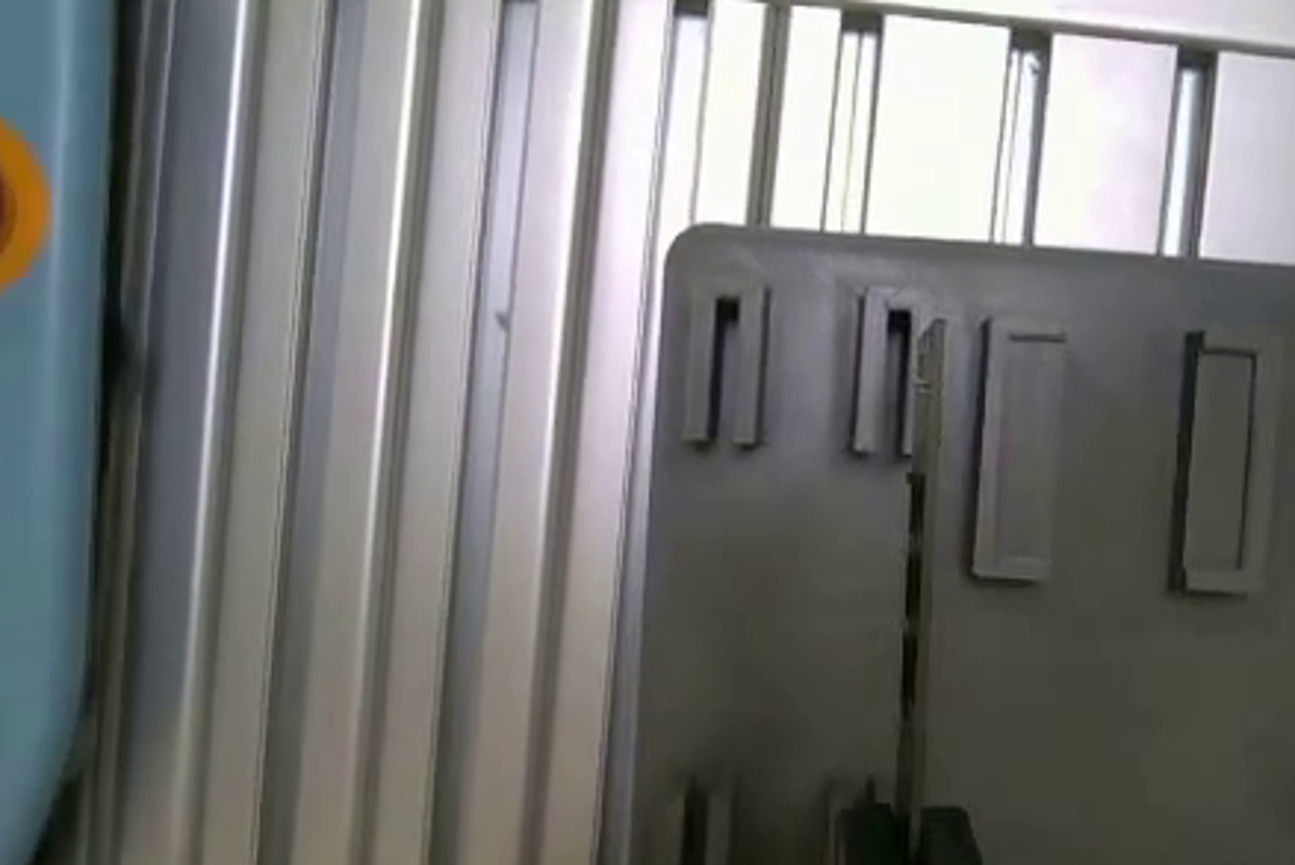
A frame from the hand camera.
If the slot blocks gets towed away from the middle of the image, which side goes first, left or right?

Right.

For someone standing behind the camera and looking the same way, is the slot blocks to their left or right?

Right.

